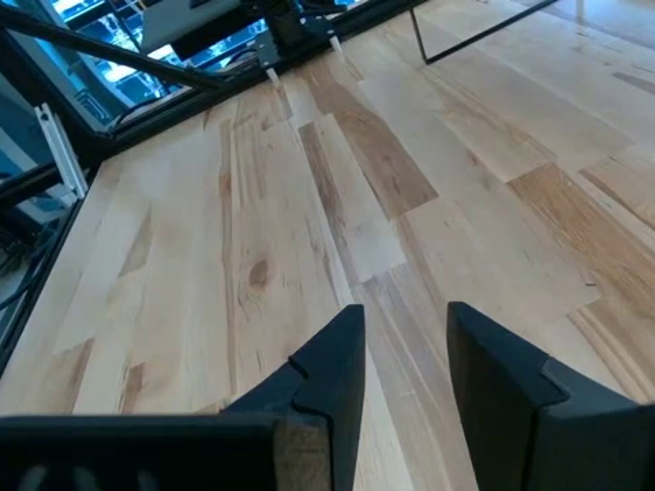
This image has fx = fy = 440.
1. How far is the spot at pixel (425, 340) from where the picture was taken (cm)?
24.9
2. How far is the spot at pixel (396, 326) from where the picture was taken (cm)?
26.5
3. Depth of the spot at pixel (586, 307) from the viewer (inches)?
8.7
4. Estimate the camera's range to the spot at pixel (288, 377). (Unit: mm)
68
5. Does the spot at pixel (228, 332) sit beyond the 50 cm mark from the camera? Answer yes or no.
No
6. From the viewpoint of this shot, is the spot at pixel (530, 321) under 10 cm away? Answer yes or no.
No
